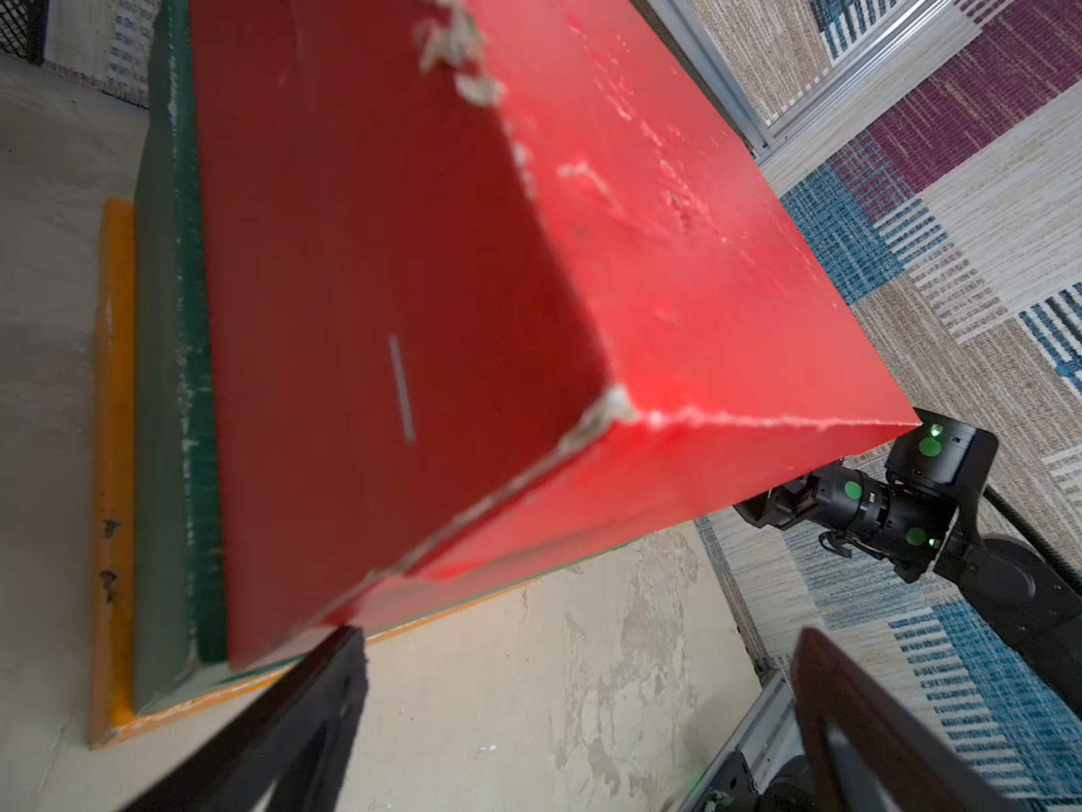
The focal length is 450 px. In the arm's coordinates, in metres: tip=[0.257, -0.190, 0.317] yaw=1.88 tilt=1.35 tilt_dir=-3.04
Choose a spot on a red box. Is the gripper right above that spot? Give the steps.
Red box: pixel (448, 280)
Where the gripper would land: (211, 799)
Offset right in the picture ≈ -0.061 m, after correcting for the viewing angle (in raw pixels, the point is right of the landing spot)
Offset up in the picture ≈ 0.024 m
Picture right, in the arm's axes = (cos(yaw), sin(yaw)) = (cos(1.88), sin(1.88)) = (-0.304, 0.953)
Picture up, in the arm's axes = (-sin(yaw), cos(yaw)) = (-0.953, -0.304)
Move = offset right · picture right + offset up · picture up = -0.061 · (-0.304, 0.953) + 0.024 · (-0.953, -0.304) = (-0.004, -0.065) m
Goal = tip + move = (0.257, -0.190) + (-0.004, -0.065) = (0.253, -0.255) m
Distance to move = √((-0.004)² + (-0.065)²) = 0.065 m
Lined up (within 0.02 m)? 0.065 ≥ 0.02, so no
